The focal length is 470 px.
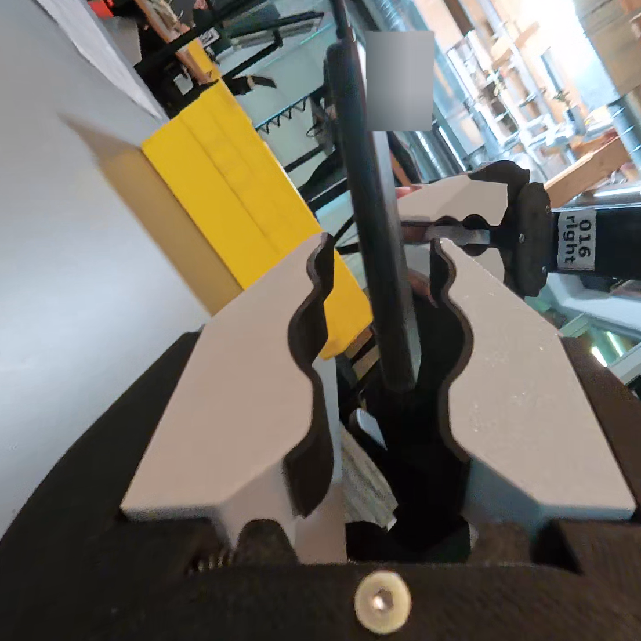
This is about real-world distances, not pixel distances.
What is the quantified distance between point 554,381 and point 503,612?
4.2 centimetres

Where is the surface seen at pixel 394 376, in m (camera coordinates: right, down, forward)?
(0.026, 0.017, 0.149)

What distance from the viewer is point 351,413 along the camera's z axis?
62.7cm

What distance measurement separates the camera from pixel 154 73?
362.7 centimetres

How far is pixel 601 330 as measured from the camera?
4021 millimetres

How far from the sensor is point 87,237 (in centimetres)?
26.4

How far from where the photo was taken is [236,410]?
8.2 cm

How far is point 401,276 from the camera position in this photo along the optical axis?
0.460ft

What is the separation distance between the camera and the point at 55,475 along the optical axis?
0.248ft

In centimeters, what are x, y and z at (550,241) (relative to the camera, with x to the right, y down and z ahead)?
(15.8, -5.4, 29.3)

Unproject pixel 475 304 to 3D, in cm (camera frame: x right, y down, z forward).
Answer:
(3.5, -0.4, 9.8)

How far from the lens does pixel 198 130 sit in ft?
1.51

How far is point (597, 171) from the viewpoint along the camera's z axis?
2.90 metres
